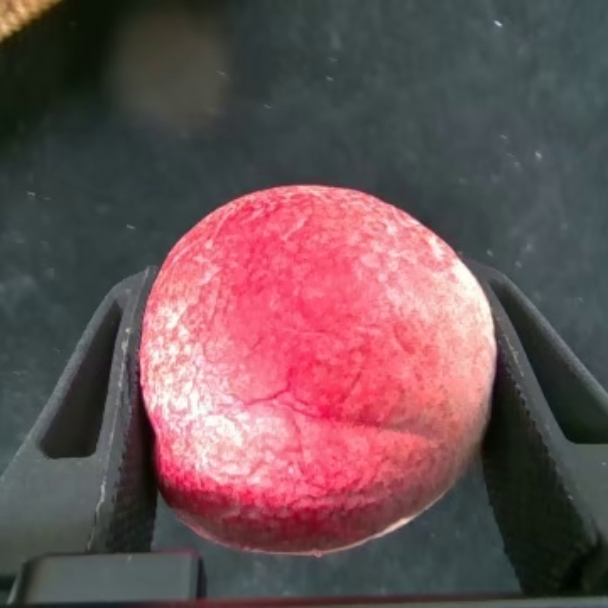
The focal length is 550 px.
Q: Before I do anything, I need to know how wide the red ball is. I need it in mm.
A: 60mm
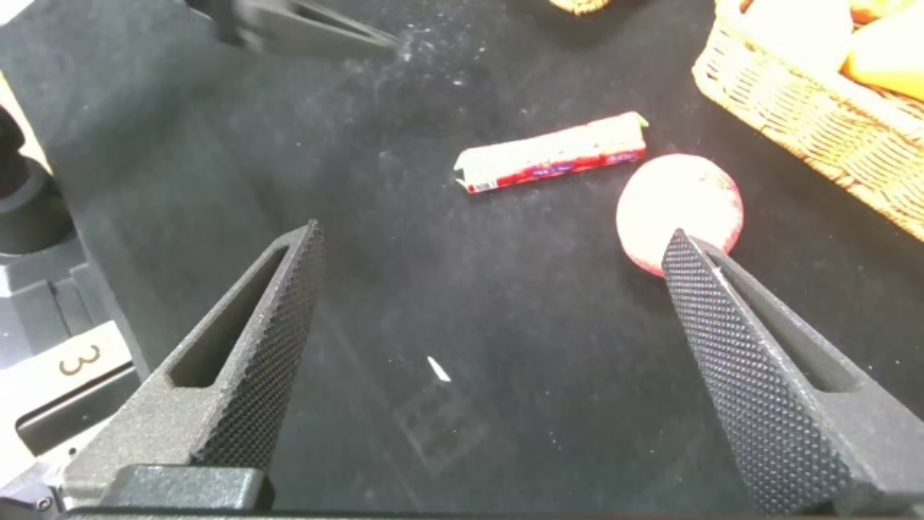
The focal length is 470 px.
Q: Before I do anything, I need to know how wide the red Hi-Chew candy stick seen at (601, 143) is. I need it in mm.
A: 28mm
